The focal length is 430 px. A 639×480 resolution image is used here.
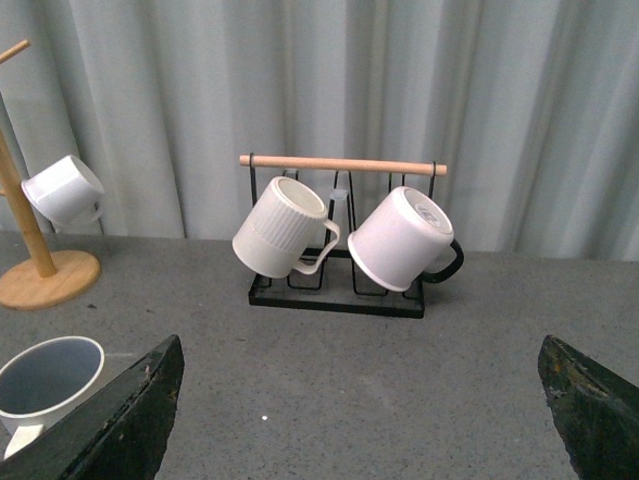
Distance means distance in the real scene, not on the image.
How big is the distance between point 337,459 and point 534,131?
497 mm

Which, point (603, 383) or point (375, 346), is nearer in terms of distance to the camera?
point (603, 383)

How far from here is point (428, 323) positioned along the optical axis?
53.3 centimetres

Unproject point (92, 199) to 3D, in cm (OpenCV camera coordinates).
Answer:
(-29.5, -5.2, 56.1)

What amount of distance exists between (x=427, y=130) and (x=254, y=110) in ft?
0.794

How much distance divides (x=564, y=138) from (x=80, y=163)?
675mm

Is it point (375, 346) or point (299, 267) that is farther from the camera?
point (299, 267)

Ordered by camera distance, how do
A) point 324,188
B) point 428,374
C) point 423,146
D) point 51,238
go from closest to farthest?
point 428,374 → point 324,188 → point 423,146 → point 51,238

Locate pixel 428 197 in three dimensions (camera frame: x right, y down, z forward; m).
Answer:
(0.128, -0.049, 0.508)

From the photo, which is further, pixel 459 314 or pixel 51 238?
pixel 51 238

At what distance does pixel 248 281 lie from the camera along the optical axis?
24.07 inches

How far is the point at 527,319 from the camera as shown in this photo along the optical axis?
540 mm

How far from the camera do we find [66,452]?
0.063 metres

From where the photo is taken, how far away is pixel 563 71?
58.4cm

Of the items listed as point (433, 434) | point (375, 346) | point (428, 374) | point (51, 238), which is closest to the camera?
point (433, 434)

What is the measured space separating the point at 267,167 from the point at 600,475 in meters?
0.493

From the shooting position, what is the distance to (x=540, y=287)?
23.69 inches

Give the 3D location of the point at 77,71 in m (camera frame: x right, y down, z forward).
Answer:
(-0.336, -0.234, 0.599)

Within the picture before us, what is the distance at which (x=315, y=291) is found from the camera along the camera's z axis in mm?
583

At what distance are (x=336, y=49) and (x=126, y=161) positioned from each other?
34.5 centimetres

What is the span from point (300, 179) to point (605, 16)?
1.413ft

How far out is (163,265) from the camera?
2.123 ft

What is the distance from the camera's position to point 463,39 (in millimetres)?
571
